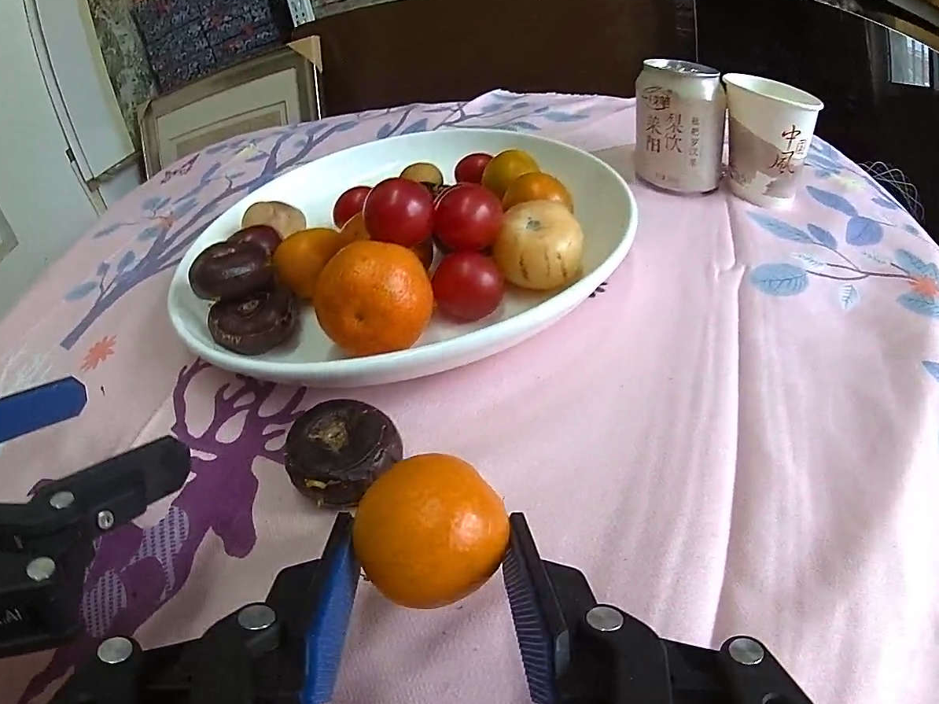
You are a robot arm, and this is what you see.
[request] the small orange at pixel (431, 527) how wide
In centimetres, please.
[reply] ~3.4 cm
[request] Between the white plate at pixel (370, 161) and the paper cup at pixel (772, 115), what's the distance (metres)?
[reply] ~0.285 m
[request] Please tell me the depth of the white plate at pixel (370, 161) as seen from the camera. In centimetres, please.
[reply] ~32.8 cm
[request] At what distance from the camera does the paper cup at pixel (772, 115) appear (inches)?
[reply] ~8.0 in
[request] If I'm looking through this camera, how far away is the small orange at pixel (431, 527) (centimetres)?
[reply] ~10.0 cm
